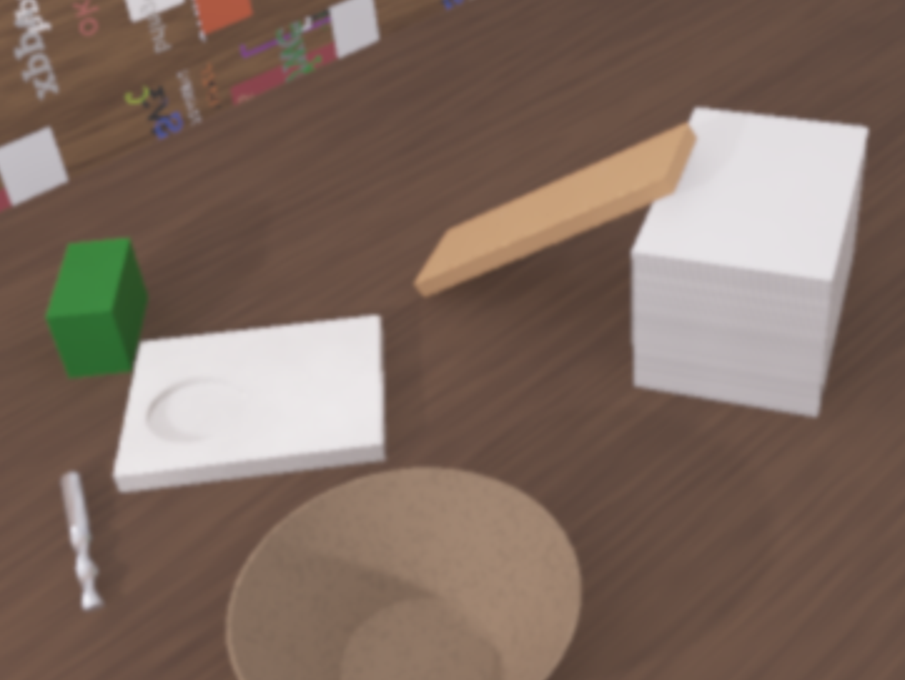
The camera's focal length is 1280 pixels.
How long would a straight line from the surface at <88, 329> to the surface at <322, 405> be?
~10 cm
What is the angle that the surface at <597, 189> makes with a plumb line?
~58°
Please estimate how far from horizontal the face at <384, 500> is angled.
~51°
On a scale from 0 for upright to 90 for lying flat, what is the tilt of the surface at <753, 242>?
~90°
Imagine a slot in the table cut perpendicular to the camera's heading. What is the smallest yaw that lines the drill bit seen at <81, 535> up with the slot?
~70°
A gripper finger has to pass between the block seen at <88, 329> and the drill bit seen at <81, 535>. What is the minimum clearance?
~6 cm
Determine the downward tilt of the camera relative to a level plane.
~39°
